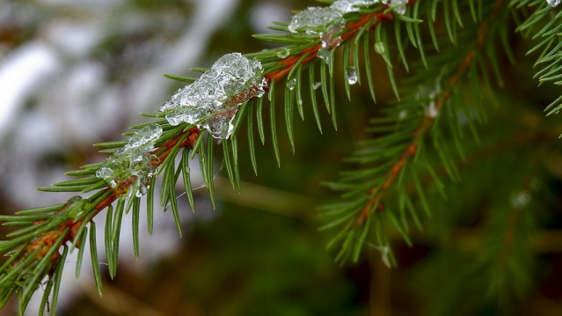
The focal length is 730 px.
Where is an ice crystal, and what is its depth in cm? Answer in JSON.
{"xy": [217, 95], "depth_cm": 17.3}
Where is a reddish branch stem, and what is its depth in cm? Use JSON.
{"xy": [427, 117], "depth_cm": 20.5}
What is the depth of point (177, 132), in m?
0.17
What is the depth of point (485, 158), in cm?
27.4
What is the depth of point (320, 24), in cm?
17.9
